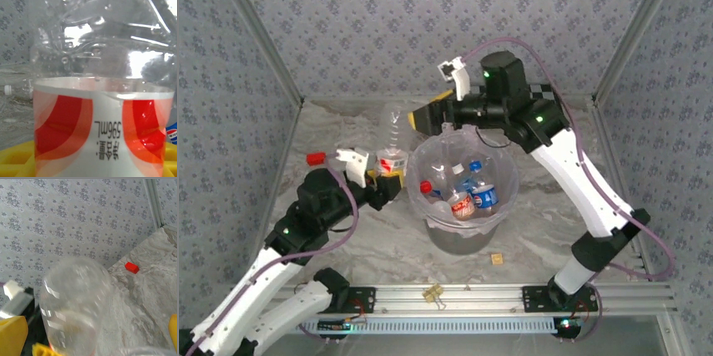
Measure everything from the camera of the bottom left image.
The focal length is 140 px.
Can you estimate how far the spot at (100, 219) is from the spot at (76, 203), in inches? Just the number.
5.2
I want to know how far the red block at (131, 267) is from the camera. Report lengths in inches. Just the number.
25.3
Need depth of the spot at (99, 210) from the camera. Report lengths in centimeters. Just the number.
64.5
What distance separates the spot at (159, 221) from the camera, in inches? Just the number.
30.5
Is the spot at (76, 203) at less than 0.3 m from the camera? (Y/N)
N
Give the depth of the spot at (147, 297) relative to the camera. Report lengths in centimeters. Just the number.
54.7
